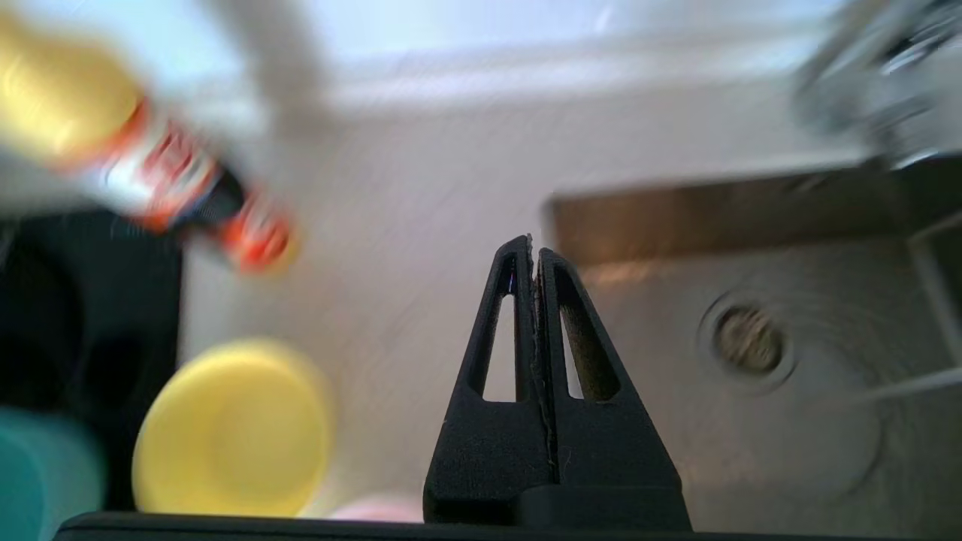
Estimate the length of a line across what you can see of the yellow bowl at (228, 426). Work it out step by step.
True size ≈ 12.1 cm
Endpoints: (143, 424), (333, 430)
Apparent size = √((333 − 143)² + (430 − 424)²) = 190 px
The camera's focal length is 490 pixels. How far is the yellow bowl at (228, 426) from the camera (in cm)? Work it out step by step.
Distance = focal length × true size / apparent size = 490 × 12.1 / 190 = 31.2 cm
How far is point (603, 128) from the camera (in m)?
0.438
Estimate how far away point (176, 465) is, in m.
0.315
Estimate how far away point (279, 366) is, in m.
0.331
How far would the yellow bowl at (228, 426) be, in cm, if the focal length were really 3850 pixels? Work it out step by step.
Distance = focal length × true size / apparent size = 3850 × 12.1 / 190 = 245.2 cm
